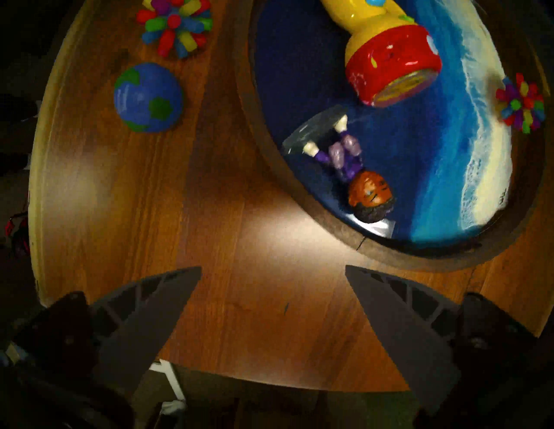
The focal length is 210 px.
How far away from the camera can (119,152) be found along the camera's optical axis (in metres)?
0.222

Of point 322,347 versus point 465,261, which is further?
point 322,347

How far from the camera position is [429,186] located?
21.2 centimetres

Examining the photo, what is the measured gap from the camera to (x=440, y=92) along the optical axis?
0.194 m

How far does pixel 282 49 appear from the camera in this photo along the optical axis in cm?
19.3

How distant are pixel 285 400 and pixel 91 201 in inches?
63.56

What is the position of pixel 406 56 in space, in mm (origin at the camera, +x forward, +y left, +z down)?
(121, -92, -108)

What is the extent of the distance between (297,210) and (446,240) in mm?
181

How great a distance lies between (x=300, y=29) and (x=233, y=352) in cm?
38.7

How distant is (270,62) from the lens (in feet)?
0.643

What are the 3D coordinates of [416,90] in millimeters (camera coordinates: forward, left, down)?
(170, -132, -113)

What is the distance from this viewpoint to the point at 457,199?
21.3 centimetres

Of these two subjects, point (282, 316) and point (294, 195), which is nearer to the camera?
point (294, 195)

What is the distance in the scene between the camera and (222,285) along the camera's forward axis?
0.246m

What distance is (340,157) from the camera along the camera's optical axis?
172 millimetres

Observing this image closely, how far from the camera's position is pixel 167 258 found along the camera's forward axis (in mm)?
242

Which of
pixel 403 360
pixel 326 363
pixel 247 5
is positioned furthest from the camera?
pixel 326 363

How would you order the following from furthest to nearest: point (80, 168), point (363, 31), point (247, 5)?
point (80, 168) → point (247, 5) → point (363, 31)

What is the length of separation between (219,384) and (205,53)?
1628 mm

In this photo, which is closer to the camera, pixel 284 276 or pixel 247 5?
pixel 247 5

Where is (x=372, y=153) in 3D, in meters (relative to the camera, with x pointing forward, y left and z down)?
(0.209, -0.102, -0.061)

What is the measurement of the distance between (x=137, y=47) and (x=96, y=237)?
238 mm

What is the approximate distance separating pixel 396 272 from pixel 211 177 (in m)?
0.243
